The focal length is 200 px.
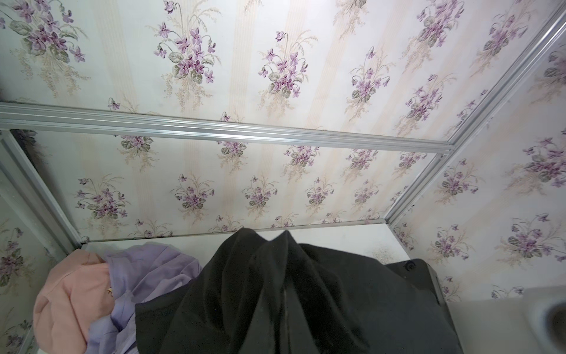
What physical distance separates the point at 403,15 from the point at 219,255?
59.7cm

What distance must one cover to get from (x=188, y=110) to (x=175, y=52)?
115 mm

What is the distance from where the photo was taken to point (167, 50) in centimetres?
39.5

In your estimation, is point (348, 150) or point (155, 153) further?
point (348, 150)

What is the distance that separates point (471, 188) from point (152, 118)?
99.4 centimetres

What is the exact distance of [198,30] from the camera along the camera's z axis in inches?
15.29

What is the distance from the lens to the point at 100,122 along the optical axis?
0.41 m

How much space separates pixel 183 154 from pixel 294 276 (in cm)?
52.8

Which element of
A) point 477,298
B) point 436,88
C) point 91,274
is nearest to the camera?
point 91,274

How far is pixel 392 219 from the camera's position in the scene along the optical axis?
958 millimetres

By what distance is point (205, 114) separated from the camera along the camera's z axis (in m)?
0.49

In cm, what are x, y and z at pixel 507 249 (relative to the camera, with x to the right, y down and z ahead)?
(70.1, 21.4, 60.8)

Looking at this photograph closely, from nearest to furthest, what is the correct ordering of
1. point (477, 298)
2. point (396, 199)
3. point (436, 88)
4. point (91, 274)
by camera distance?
1. point (91, 274)
2. point (436, 88)
3. point (477, 298)
4. point (396, 199)

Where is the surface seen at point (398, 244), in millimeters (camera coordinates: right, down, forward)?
(506, 278, 846)

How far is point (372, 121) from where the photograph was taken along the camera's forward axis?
0.62 meters

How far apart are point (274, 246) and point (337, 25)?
19.79 inches

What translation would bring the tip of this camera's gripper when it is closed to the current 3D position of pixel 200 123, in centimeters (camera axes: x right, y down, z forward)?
(-16.8, -15.4, 33.2)

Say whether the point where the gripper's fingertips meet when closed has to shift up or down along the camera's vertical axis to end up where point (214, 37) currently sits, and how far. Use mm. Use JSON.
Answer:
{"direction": "up", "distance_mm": 310}

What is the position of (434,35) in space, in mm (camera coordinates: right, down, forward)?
(385, -323, 493)

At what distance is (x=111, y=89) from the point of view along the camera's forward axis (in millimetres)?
414

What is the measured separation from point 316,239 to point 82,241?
0.74m

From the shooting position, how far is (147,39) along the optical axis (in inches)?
14.87

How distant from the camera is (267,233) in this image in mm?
740

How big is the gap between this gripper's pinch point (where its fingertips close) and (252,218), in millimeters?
654

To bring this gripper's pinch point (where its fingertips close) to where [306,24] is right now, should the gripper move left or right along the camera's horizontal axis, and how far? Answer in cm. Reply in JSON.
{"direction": "right", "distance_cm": 5.9}

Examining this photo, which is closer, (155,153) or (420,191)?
(155,153)
